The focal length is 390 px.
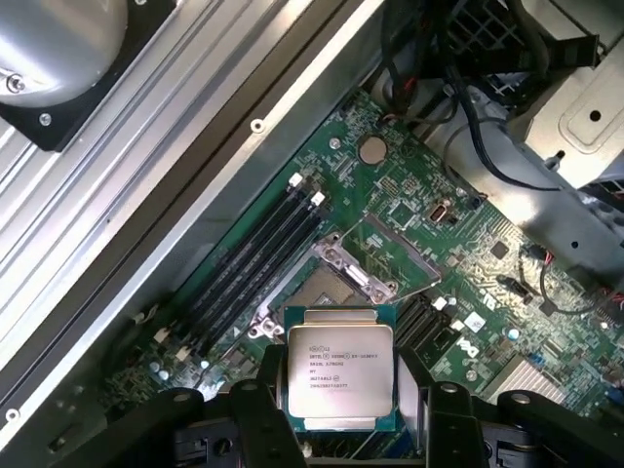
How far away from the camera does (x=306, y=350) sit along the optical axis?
0.137m

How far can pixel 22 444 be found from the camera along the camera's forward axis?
0.165m

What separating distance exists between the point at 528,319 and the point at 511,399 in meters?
0.228

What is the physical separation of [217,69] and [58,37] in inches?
4.23

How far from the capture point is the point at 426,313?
11.32 inches

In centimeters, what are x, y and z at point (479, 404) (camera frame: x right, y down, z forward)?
(4.5, 4.4, 10.1)

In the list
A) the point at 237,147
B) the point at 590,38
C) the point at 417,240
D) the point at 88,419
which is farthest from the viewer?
the point at 417,240

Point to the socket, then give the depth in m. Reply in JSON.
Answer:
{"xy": [326, 292], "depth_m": 0.285}

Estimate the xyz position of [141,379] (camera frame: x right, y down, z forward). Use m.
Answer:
(-0.131, 0.110, 0.295)

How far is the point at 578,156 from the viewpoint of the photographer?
20.4cm

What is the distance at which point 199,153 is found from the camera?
135 mm

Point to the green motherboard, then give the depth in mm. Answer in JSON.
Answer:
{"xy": [468, 253], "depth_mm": 291}

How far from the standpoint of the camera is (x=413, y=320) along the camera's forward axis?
28.8 centimetres

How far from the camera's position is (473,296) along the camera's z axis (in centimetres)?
29.2

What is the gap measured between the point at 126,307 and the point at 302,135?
0.172 metres

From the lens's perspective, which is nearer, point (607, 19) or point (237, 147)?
point (237, 147)

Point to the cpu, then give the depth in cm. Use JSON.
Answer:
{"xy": [339, 376], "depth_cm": 13.5}

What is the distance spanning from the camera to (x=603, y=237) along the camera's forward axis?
30.4 centimetres

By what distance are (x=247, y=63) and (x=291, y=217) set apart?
0.130 metres

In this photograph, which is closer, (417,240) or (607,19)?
(607,19)
